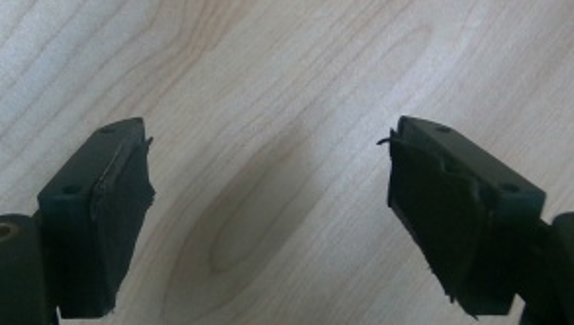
So which is further, the point at (83, 196) or the point at (73, 96)? Answer in JSON.
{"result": "point at (73, 96)"}
If I'm looking through this camera, how far away is the point at (408, 320), in cm? Answer in JSON.
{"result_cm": 14.4}
checking depth order, the point at (447, 310) or the point at (81, 308) nearer the camera? Answer in JSON.
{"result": "point at (81, 308)"}
Looking at this photo, what's the depth of the point at (32, 278), in cm? Answer in JSON.
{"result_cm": 5.8}
